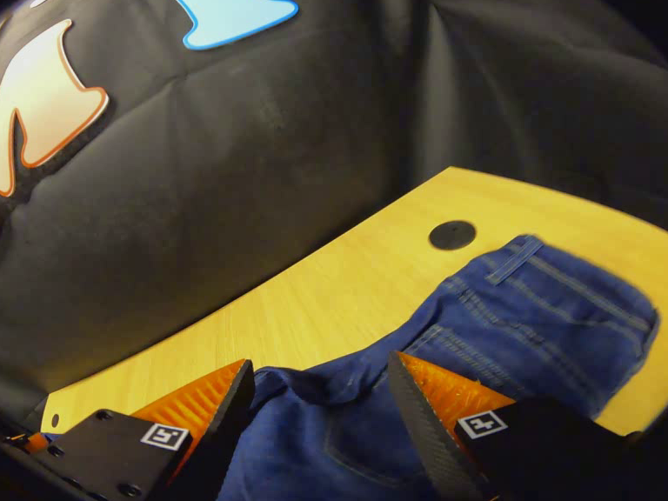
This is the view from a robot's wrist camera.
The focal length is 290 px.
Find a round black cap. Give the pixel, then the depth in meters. (452, 235), 0.319 meters
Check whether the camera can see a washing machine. nope
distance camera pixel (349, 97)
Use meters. about 0.359 meters
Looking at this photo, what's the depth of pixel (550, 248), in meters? about 0.184 meters
